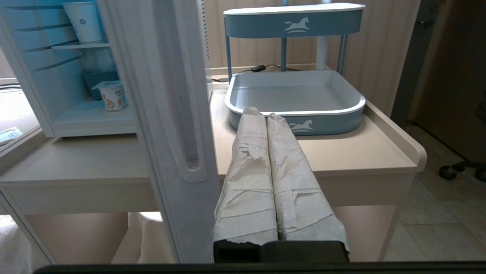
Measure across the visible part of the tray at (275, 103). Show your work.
True size ≈ 33.0 cm
Edge pixels: (226, 106), (365, 100)
Size in the image = sqrt((365 - 226)^2 + (106 - 100)^2) = 139 px
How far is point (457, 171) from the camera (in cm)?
163.4
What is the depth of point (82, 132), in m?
0.582
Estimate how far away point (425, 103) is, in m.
2.253
